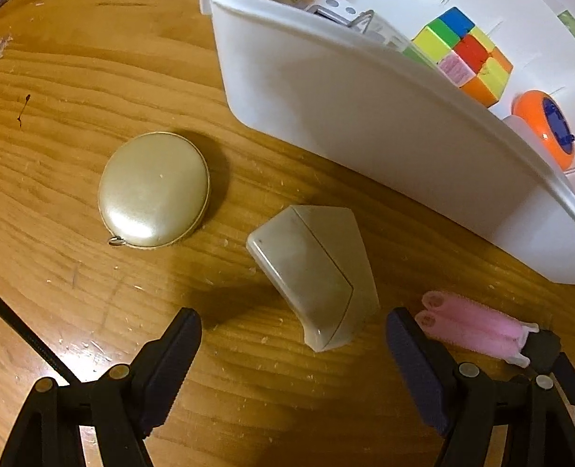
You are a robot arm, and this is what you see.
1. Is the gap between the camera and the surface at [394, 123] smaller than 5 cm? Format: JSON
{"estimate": false}
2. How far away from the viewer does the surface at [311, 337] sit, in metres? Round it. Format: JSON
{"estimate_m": 0.11}
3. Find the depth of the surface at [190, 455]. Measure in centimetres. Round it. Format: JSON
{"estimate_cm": 11}
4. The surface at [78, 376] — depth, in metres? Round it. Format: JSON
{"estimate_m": 0.10}
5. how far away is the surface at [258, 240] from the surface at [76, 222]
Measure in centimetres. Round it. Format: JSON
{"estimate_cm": 9}
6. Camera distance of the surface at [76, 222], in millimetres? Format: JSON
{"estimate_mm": 115}
